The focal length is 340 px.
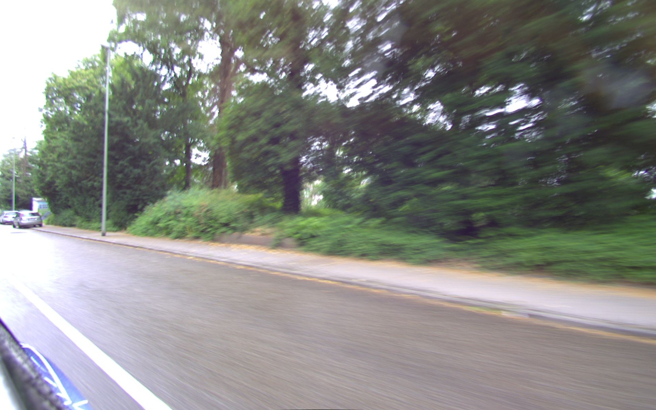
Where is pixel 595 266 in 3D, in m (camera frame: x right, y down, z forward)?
(4.81, 1.07, 6.03)

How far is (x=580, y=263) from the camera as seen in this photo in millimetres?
6171

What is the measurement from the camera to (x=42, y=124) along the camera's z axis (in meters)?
41.4

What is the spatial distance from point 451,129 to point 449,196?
2203 millimetres

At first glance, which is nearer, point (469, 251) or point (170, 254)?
point (469, 251)

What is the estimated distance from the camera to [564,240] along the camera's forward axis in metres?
6.39

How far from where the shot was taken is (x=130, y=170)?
20.1m

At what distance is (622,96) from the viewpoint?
20.3ft

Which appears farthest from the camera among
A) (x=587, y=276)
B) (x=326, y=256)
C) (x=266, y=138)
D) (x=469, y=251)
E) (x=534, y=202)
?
(x=266, y=138)

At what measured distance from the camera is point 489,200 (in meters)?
7.00

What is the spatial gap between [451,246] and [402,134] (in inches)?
113

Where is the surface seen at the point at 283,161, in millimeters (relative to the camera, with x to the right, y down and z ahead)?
(-1329, -1367, 11408)

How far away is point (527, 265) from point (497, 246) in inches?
30.1

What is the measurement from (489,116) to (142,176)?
1973 cm

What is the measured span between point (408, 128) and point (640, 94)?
4170mm

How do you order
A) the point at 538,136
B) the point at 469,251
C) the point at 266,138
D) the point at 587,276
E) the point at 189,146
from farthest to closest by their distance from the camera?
the point at 189,146, the point at 266,138, the point at 469,251, the point at 538,136, the point at 587,276

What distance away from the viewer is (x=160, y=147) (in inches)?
846

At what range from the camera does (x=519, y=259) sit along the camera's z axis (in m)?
6.84

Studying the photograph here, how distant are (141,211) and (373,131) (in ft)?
62.5

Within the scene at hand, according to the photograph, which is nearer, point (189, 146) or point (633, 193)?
point (633, 193)

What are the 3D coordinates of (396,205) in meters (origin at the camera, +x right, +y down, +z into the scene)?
(1.96, 0.03, 9.05)

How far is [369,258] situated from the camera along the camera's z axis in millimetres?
8853

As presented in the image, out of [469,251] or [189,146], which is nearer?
[469,251]
